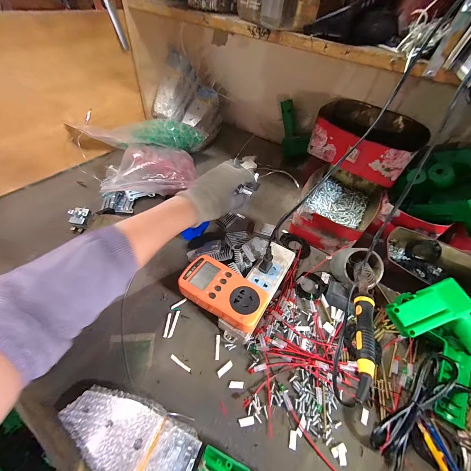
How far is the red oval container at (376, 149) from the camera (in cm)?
53.1
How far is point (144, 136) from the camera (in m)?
0.53
